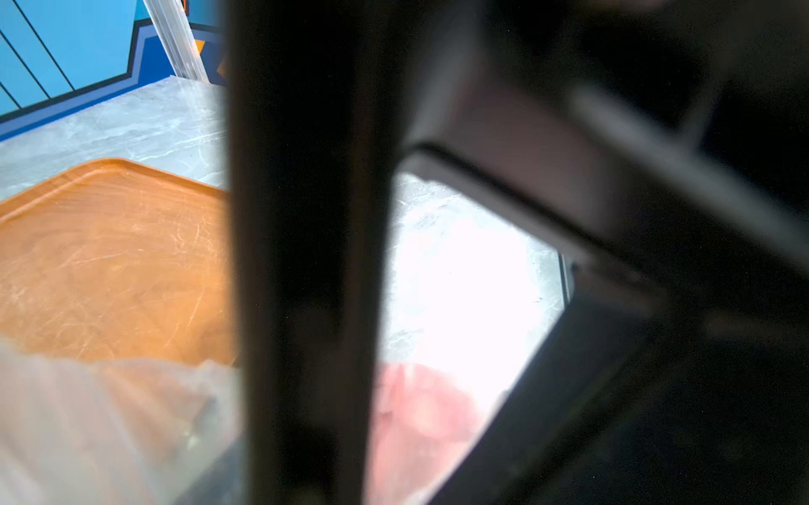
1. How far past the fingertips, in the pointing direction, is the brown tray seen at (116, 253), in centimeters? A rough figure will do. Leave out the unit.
17
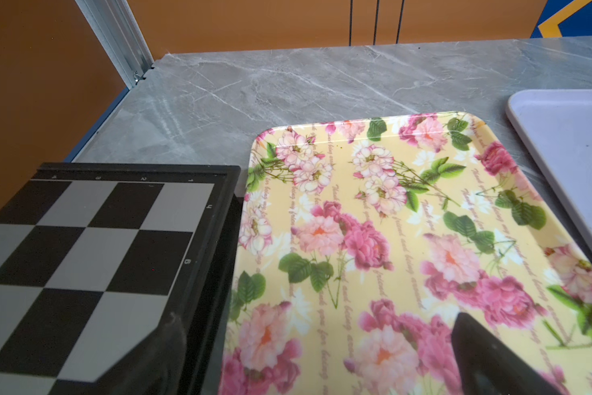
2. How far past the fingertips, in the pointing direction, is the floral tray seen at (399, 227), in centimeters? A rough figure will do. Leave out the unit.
9
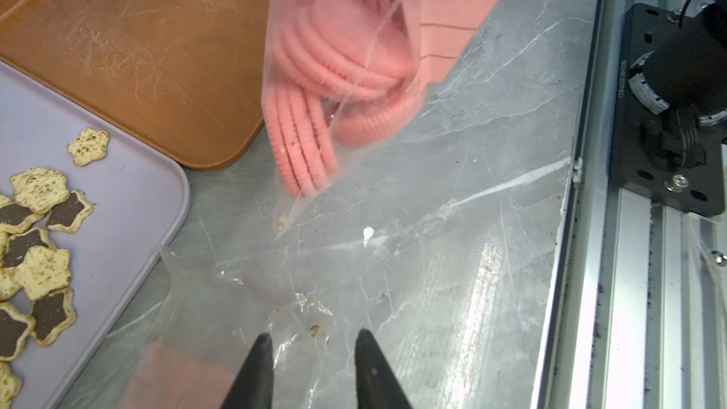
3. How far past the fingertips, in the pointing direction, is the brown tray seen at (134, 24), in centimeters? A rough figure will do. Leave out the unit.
28
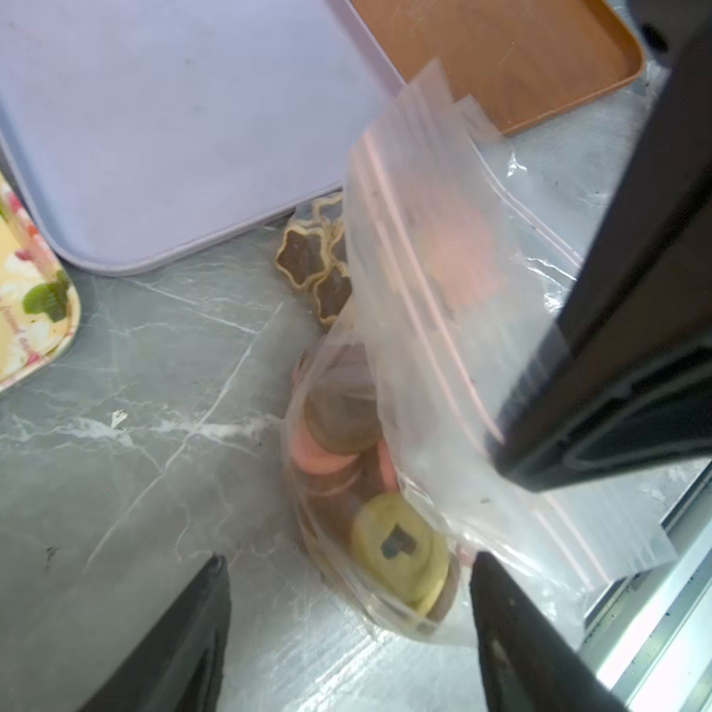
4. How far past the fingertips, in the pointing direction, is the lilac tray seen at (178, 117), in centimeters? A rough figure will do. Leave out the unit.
20
